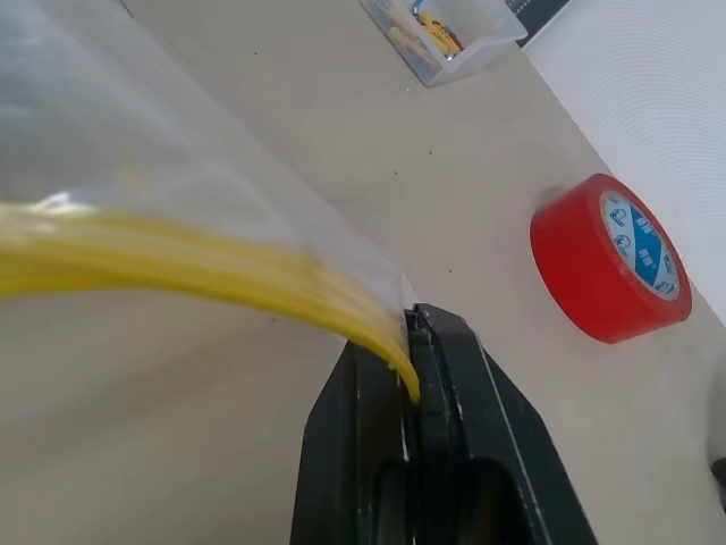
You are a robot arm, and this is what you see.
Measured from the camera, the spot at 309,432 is 2.6 inches away.
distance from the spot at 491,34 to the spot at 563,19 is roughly 13.5 inches
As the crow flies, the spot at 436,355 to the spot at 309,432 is 0.9 inches.
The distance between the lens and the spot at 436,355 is 2.8 inches.
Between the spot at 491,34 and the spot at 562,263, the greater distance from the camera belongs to the spot at 491,34.
